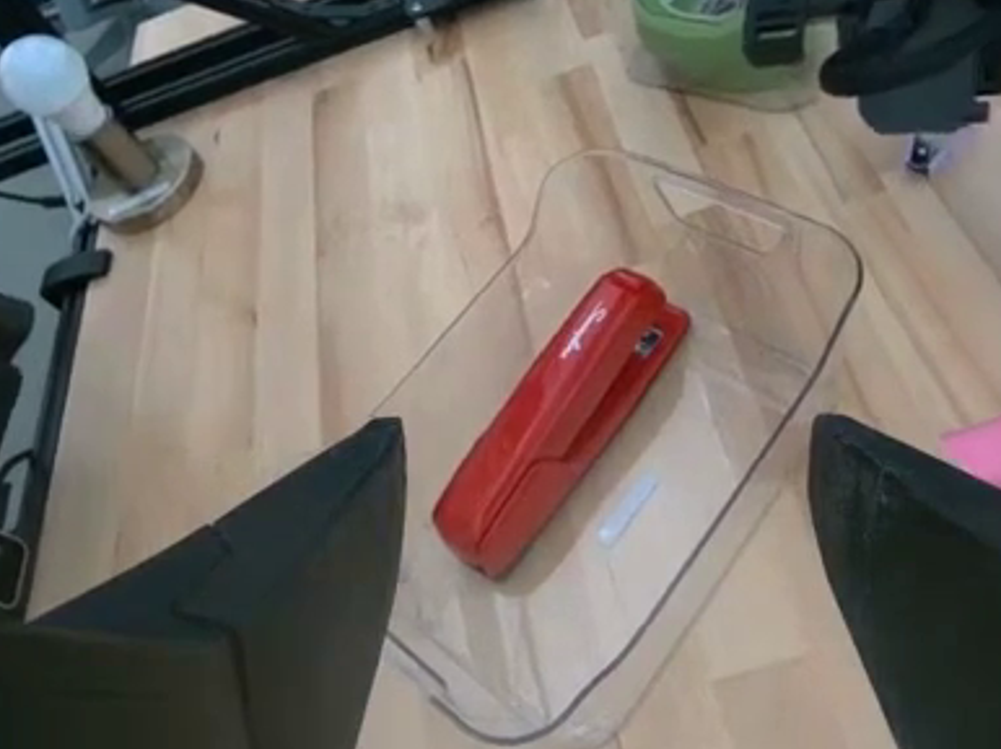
- depth from camera for the red stapler
Use centimetres. Leave out the unit. It may not be in the frame, in which case answer "None".
= 41.6
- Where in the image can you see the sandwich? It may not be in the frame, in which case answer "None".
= None
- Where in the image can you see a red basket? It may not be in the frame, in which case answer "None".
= None
